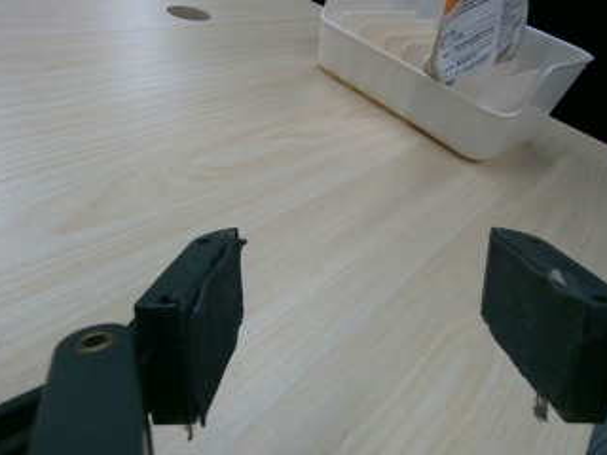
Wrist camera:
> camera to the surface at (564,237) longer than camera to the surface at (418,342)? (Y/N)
Y
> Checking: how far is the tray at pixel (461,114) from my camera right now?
12.9 inches
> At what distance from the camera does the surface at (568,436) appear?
6.9 inches
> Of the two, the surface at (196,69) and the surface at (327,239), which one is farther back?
the surface at (196,69)
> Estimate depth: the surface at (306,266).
8.8 inches
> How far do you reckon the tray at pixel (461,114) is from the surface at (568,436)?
9.5 inches
